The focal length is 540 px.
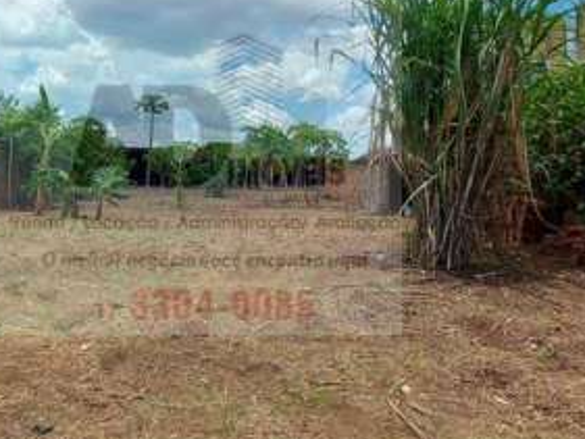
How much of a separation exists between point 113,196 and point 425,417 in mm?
10795

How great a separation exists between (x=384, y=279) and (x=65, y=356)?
7.99 feet

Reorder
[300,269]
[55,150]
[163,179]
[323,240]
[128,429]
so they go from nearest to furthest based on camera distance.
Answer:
[128,429] → [300,269] → [323,240] → [55,150] → [163,179]

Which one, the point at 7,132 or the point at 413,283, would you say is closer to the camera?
the point at 413,283

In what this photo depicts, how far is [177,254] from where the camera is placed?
6.12 meters

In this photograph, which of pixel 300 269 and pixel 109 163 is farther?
pixel 109 163

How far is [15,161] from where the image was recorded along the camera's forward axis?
38.7 ft

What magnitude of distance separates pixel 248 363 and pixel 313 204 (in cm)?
1358

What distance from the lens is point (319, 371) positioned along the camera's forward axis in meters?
2.91

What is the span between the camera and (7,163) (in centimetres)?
1162

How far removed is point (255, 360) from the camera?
3.00 m

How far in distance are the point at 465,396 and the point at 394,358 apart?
0.44m

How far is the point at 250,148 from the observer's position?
2242 cm

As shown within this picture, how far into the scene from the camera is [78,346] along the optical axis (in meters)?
3.07

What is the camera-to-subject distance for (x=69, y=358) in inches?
114

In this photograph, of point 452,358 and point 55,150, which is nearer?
point 452,358

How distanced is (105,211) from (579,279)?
32.9ft

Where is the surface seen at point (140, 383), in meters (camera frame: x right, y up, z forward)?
(-0.77, -0.80, 2.63)

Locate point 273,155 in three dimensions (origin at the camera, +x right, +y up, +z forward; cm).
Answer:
(-101, 287, 2316)

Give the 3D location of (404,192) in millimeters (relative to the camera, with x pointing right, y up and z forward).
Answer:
(905, 260, 4830)

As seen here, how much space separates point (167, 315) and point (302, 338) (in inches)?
40.1

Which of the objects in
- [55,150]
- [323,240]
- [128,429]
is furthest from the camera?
[55,150]

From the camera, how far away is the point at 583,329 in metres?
3.56
